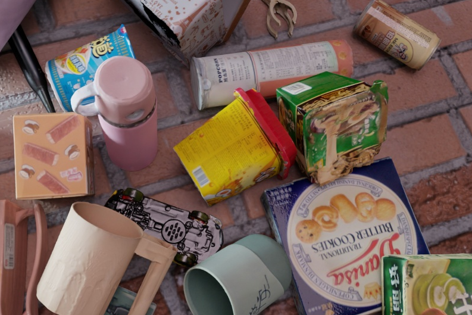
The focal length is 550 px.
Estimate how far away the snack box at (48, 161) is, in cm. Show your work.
Opposite edges: (53, 113), (53, 198)
Physical size across the view ≈ 10.0 cm
Apparent size = 198 − 113 = 85 px
Depth = focal length × physical size / apparent size = 550 × 10.0 / 85 = 64.7 cm
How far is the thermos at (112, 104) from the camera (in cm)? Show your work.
Opposite edges: (123, 55), (123, 170)
Physical size across the view ≈ 13.0 cm
Apparent size = 170 − 55 = 115 px
Depth = focal length × physical size / apparent size = 550 × 13.0 / 115 = 62.2 cm
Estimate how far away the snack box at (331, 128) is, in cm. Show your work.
Opposite edges: (323, 72), (323, 184)
Physical size across the view ≈ 14.2 cm
Apparent size = 184 − 72 = 112 px
Depth = focal length × physical size / apparent size = 550 × 14.2 / 112 = 69.7 cm
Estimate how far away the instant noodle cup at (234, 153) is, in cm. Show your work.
Opposite edges: (190, 177), (279, 121)
Physical size across the view ≈ 13.1 cm
Apparent size = √((279 − 190)² + (177 − 121)²) = 105 px
Depth = focal length × physical size / apparent size = 550 × 13.1 / 105 = 68.6 cm
